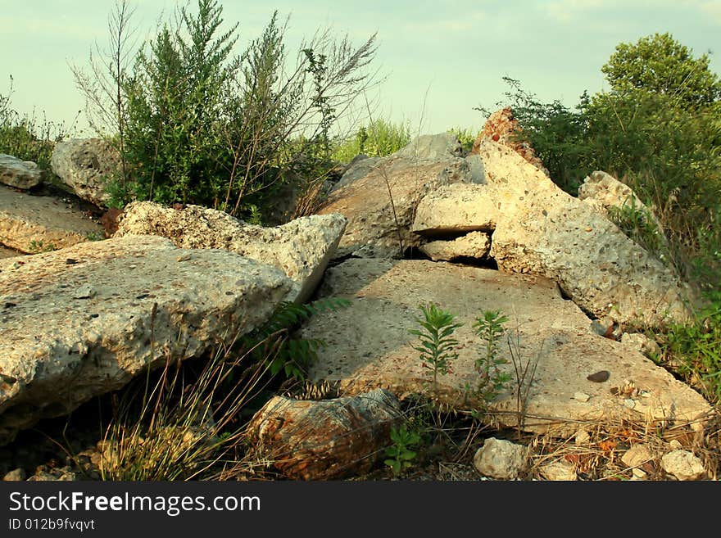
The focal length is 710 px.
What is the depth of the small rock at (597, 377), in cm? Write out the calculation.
Edges: (586, 379), (610, 373)
True size ≈ 16.2 cm
Size in the image = √((610 - 586)² + (379 - 373)²) = 25 px
Distance from the camera = focal length × true size / size in the image = 710 × 16.2 / 25 = 460.1 cm
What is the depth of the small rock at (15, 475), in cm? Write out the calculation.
Edges: (2, 478), (25, 474)
True size ≈ 11.6 cm
Size in the image = √((25 - 2)² + (478 - 474)²) = 23 px
Distance from the camera = focal length × true size / size in the image = 710 × 11.6 / 23 = 358.1 cm
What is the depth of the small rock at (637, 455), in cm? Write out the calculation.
Edges: (623, 463), (649, 448)
True size ≈ 17.8 cm
Size in the image = √((649 - 623)² + (463 - 448)²) = 30 px
Distance from the camera = focal length × true size / size in the image = 710 × 17.8 / 30 = 421.3 cm
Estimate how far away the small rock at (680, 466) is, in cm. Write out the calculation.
Edges: (660, 465), (703, 465)
True size ≈ 24.3 cm
Size in the image = 703 - 660 = 43 px
Distance from the camera = focal length × true size / size in the image = 710 × 24.3 / 43 = 401.2 cm
